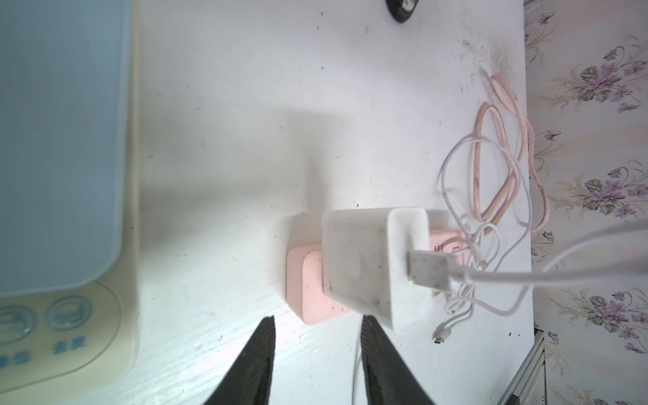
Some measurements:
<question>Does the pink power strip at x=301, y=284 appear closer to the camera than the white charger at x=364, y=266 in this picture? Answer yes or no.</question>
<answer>no</answer>
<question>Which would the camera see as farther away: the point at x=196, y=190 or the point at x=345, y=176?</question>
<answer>That's the point at x=345, y=176.</answer>
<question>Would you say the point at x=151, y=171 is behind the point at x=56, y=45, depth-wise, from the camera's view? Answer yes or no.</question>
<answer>yes</answer>
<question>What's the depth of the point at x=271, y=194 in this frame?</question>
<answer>15.7 centimetres, roughly.</answer>
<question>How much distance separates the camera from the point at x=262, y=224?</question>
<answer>Approximately 15.4 centimetres.</answer>
